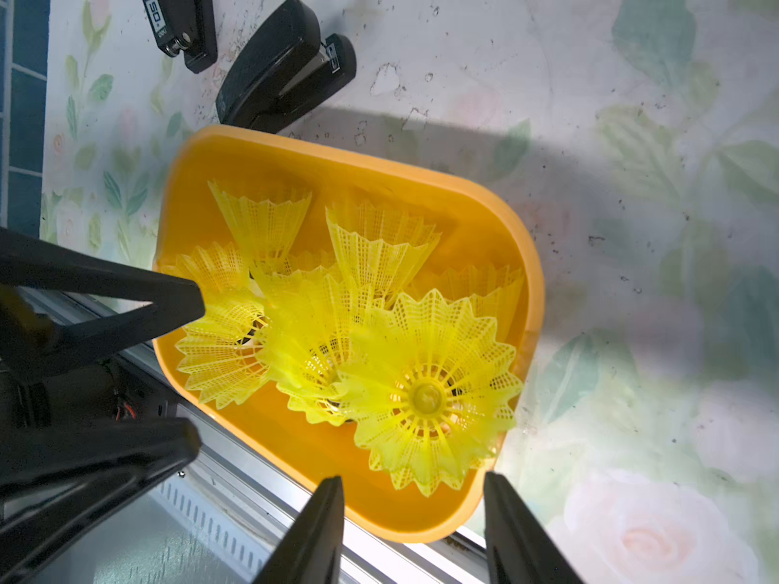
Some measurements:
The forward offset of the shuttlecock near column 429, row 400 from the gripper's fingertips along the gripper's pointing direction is 42 millimeters.
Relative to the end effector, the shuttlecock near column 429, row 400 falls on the right.
